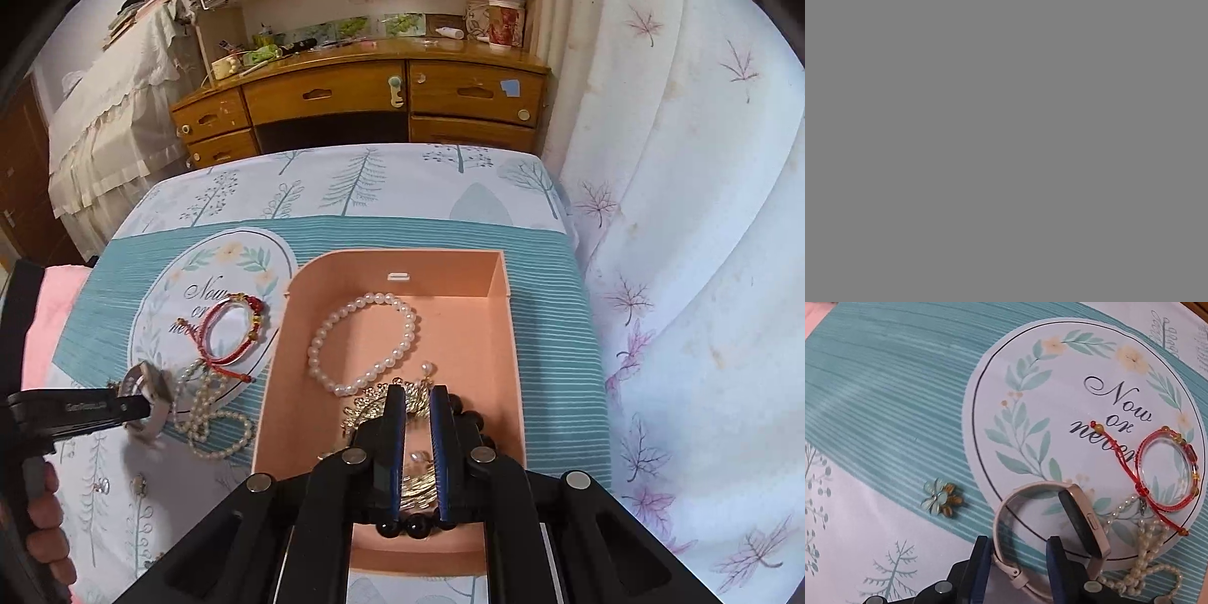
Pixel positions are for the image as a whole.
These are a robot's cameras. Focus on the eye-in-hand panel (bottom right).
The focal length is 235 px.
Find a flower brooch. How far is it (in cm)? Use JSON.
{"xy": [942, 498], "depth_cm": 13.2}
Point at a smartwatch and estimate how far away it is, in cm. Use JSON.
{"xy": [1056, 529], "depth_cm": 13.5}
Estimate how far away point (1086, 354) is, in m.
0.163
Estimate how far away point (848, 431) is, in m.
0.135
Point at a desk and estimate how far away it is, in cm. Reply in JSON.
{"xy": [873, 399], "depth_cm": 14.0}
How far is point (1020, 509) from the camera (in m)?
0.136
